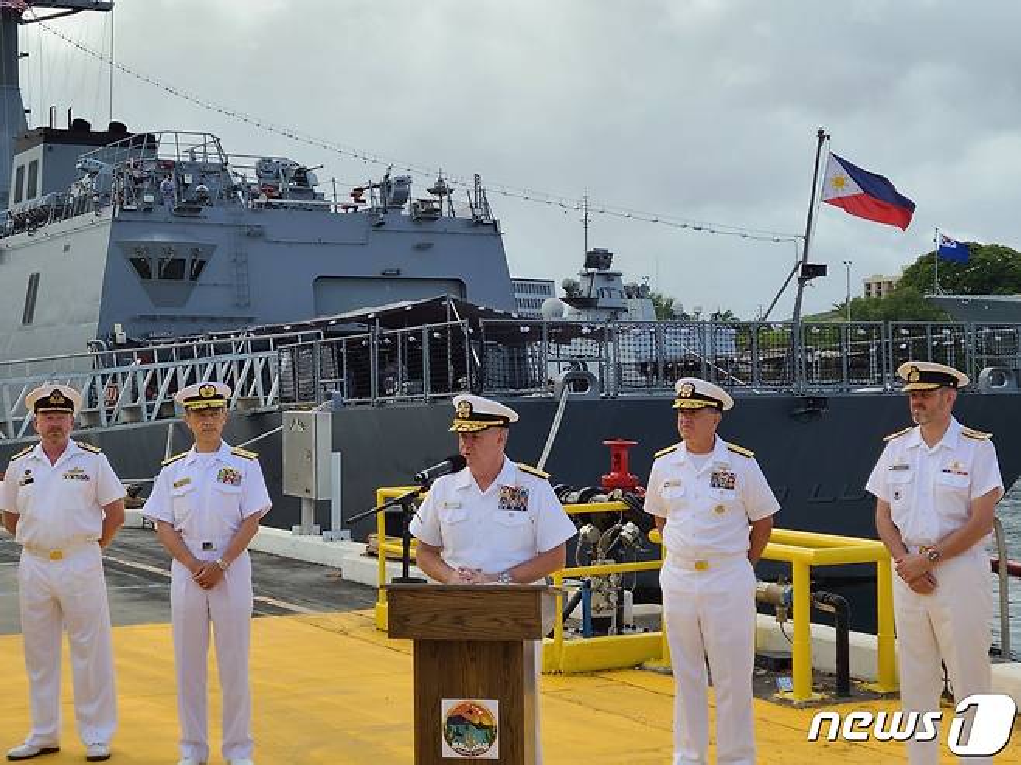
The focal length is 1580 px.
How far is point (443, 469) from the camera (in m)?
6.160
